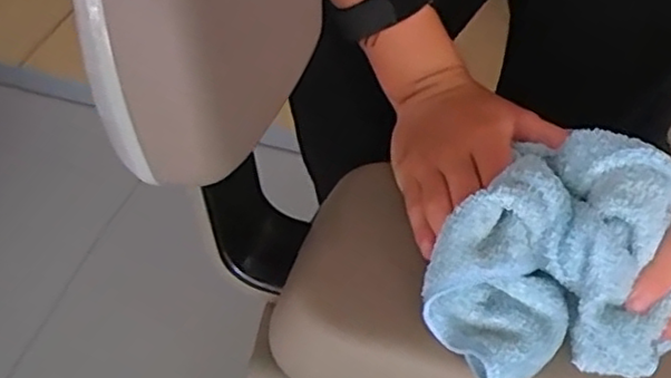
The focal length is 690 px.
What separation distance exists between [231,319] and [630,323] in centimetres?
109.2

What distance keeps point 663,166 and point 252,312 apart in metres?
1.127

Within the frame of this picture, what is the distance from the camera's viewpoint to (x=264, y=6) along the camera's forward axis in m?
0.342

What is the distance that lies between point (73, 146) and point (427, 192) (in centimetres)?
133.2

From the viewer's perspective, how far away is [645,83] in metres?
0.502

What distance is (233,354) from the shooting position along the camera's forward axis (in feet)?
4.434

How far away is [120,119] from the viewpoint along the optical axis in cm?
29.3

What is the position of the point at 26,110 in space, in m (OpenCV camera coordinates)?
(-0.638, -0.162, 1.464)

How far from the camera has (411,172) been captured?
414 mm

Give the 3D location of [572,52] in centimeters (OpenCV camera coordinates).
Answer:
(18.0, -10.3, 51.1)

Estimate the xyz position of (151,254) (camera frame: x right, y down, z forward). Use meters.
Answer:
(-0.319, 0.114, 1.220)

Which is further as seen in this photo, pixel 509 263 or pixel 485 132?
pixel 485 132

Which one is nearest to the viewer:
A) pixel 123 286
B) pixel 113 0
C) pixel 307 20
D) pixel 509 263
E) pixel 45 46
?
pixel 113 0

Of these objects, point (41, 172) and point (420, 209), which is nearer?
point (420, 209)

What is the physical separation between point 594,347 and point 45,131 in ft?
4.626

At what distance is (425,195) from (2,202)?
1327 millimetres

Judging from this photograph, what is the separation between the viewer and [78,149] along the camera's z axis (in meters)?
1.568

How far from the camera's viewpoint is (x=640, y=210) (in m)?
0.321

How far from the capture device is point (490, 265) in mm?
322

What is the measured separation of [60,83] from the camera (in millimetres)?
1491

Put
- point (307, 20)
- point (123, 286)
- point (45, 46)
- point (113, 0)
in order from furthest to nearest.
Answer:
1. point (45, 46)
2. point (123, 286)
3. point (307, 20)
4. point (113, 0)

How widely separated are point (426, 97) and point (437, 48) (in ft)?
0.103

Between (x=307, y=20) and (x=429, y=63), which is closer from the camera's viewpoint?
(x=307, y=20)
